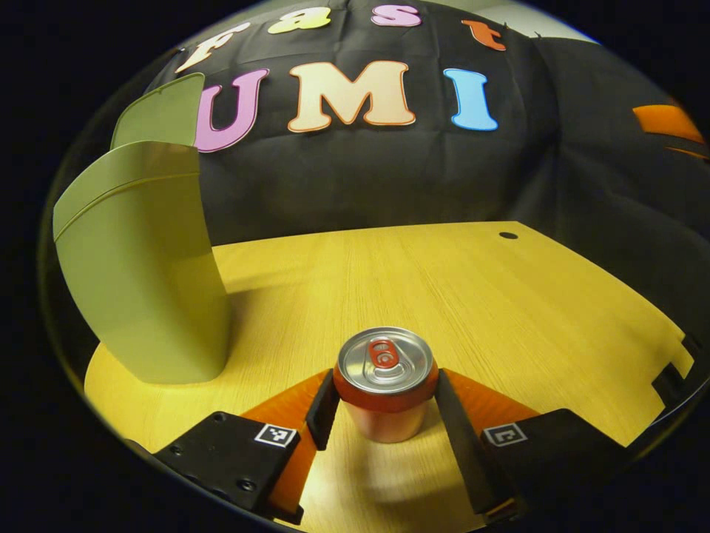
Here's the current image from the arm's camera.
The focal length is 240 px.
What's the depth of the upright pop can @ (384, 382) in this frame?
approximately 0.109 metres
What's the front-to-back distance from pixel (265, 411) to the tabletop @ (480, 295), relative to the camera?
approximately 0.231 metres
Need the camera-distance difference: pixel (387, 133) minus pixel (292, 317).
approximately 0.224 metres
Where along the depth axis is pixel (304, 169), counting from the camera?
approximately 0.603 metres
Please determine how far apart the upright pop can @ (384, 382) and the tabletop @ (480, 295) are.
approximately 0.277 metres
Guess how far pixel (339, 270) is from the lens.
approximately 0.446 metres
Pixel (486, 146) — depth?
approximately 0.538 metres
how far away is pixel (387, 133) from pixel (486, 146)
approximately 0.297 metres
